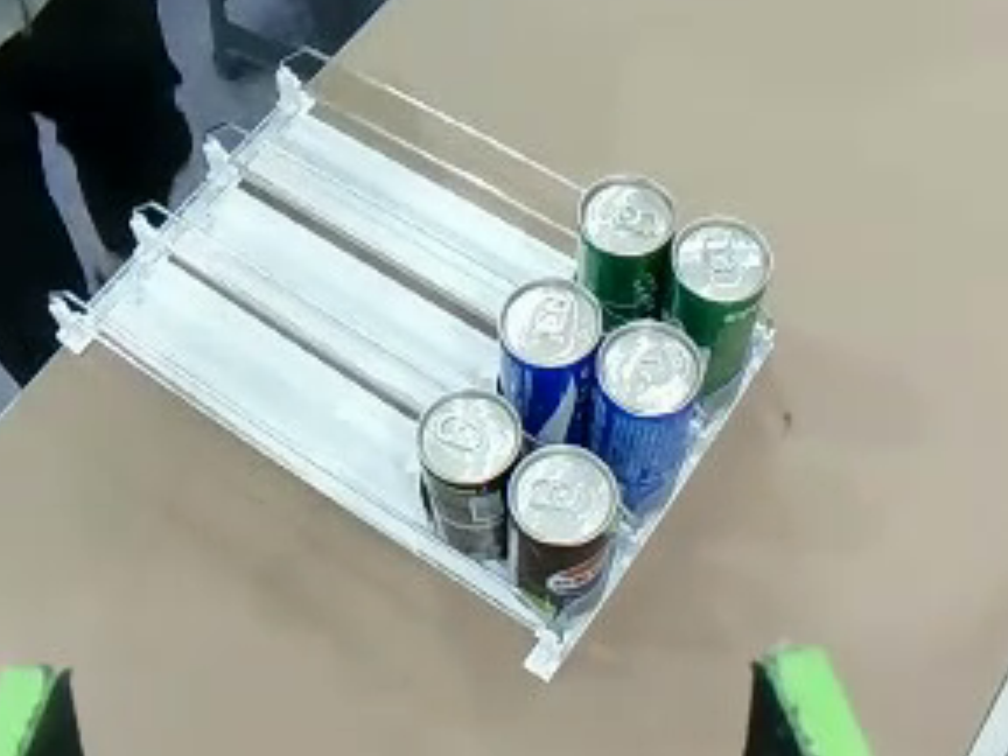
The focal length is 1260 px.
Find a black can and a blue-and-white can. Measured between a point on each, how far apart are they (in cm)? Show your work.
Black can: pixel (565, 505), depth ≈ 58.3 cm
Blue-and-white can: pixel (547, 323), depth ≈ 61.5 cm
Gap across the image ≈ 8.5 cm
Depth gap = 61.5 - 58.3 = 3.2 cm
Total distance = sqrt(gap across the image^2 + depth gap^2) = sqrt(8.5^2 + 3.2^2) = 9.1 cm
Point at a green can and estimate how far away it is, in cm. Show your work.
Position in the image: (719, 260)
Edge pixels: (673, 308), (761, 308)
Apparent span = 761 - 673 = 88 px
Physical span ≈ 4.5 cm
Distance = focal length * physical span / apparent span = 1260 * 4.5 / 88 = 64.4 cm
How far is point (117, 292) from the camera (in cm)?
80.5
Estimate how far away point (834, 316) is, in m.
0.76
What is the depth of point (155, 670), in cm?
67.8
